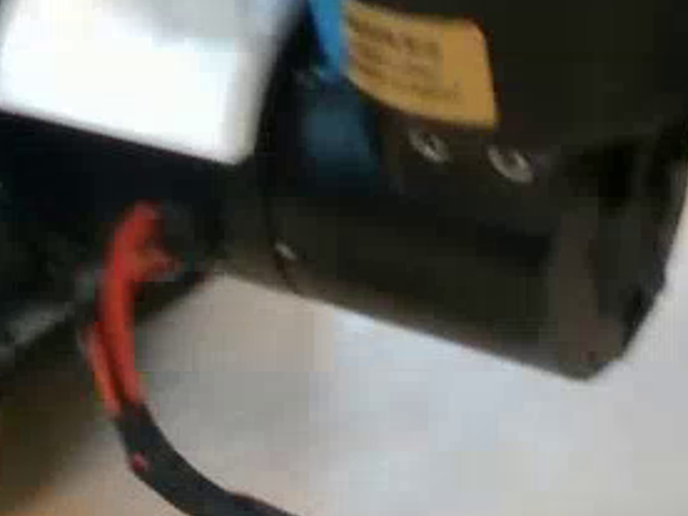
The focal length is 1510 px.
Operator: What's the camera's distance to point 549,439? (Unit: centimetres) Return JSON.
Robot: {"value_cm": 43.7}
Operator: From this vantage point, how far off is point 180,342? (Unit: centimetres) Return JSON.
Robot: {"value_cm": 44.8}
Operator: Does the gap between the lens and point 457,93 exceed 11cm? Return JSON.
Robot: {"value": true}
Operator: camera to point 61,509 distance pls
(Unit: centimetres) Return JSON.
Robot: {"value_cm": 39.3}
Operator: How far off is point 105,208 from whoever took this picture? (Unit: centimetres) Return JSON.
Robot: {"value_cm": 24.7}
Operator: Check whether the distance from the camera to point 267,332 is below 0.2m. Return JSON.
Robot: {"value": false}
